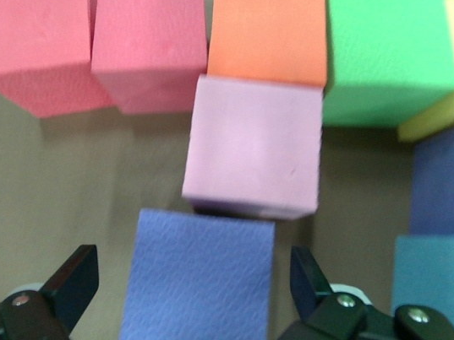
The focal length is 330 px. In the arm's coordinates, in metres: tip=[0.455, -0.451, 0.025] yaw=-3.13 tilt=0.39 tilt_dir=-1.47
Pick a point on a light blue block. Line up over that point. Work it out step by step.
Light blue block: pixel (438, 268)
Where the gripper would land: (194, 264)
Offset right in the picture ≈ 0.116 m
Offset up in the picture ≈ -0.002 m
Picture right, in the arm's axes = (cos(yaw), sin(yaw)) = (cos(-3.13), sin(-3.13)) = (-1.000, -0.012)
Picture up, in the arm's axes = (-sin(yaw), cos(yaw)) = (0.012, -1.000)
Move = offset right × picture right + offset up × picture up = 0.116 × (-1.000, -0.012) + (-0.002) × (0.012, -1.000) = (-0.116, 0.001) m
Target = tip + move = (0.455, -0.451) + (-0.116, 0.001) = (0.339, -0.450) m
Distance to move = √((-0.116)² + 0.001²) = 0.116 m
Lined up before the move (within 0.02 m)? 0.116 ≥ 0.02, so no
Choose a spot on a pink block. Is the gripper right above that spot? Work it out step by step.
Pink block: pixel (36, 18)
Where the gripper would land: (194, 264)
Offset right in the picture ≈ -0.084 m
Offset up in the picture ≈ 0.128 m
Picture right, in the arm's axes = (cos(yaw), sin(yaw)) = (cos(-3.13), sin(-3.13)) = (-1.000, -0.012)
Picture up, in the arm's axes = (-sin(yaw), cos(yaw)) = (0.012, -1.000)
Move = offset right × picture right + offset up × picture up = -0.084 × (-1.000, -0.012) + 0.128 × (0.012, -1.000) = (0.086, -0.127) m
Target = tip + move = (0.455, -0.451) + (0.086, -0.127) = (0.541, -0.578) m
Distance to move = √(0.086² + (-0.127)²) = 0.153 m
Lined up (within 0.02 m)? 0.153 ≥ 0.02, so no
